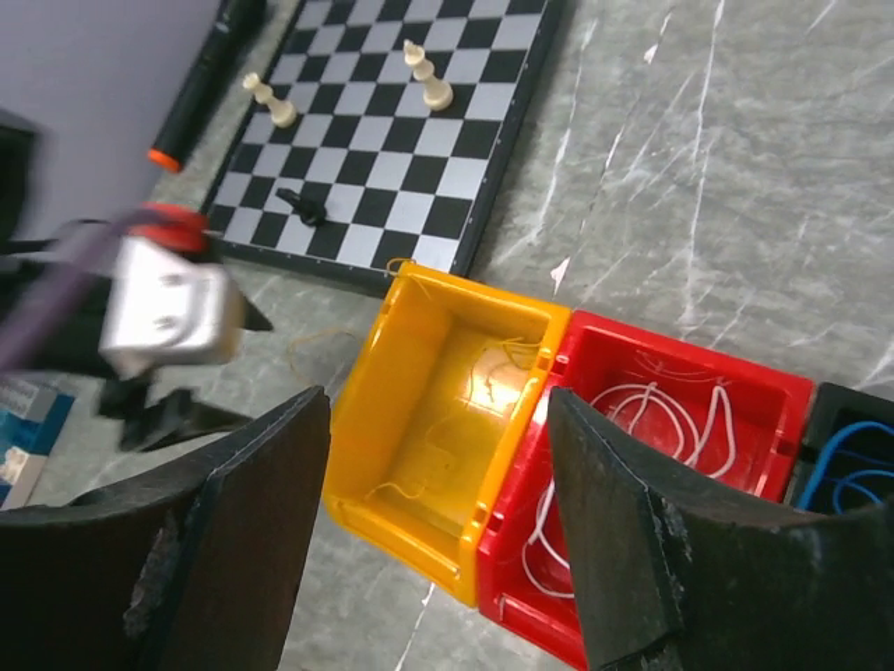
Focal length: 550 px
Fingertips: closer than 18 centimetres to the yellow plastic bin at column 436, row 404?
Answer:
no
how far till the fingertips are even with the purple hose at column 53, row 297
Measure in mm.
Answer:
approximately 100 millimetres
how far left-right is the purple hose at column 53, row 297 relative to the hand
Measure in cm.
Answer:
19.3 centimetres to the left
